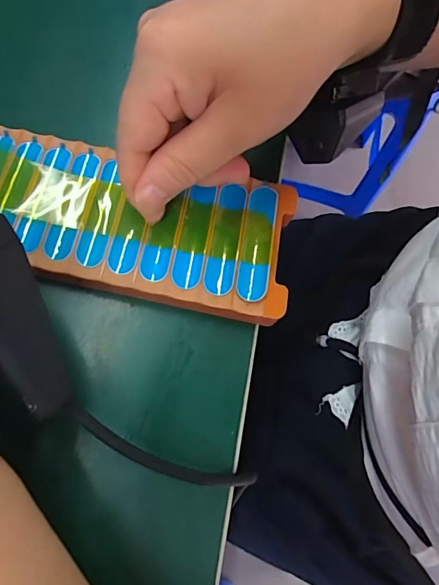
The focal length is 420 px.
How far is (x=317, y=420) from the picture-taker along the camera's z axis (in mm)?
343

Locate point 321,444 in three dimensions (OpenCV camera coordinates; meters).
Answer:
(0.074, 0.112, 0.337)

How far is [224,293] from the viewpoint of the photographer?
20.1 centimetres

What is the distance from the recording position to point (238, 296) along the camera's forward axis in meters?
0.201

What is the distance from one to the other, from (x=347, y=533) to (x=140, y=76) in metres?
0.326

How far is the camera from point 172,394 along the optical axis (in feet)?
0.645

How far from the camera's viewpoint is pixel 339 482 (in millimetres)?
328

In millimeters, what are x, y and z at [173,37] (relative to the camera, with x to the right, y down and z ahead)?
(-17, -94, 145)

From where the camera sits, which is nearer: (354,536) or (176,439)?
(176,439)

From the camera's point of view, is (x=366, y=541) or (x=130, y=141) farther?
(x=366, y=541)

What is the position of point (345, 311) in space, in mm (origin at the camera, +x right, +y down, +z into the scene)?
(104, 14, 374)

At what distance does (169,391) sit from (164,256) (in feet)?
0.209

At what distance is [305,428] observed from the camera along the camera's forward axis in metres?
0.342

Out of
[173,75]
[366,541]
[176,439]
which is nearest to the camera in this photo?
[173,75]

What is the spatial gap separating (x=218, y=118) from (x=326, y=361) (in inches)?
9.86

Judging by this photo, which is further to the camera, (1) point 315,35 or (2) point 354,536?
(2) point 354,536

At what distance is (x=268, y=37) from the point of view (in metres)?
0.147

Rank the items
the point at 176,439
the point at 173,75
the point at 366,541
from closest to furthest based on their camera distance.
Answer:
the point at 173,75 → the point at 176,439 → the point at 366,541

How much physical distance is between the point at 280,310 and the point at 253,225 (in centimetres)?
4.5

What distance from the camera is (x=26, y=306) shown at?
14.3cm

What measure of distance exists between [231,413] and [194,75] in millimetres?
145

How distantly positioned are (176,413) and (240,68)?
14.7cm

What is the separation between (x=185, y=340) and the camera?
8.04 inches
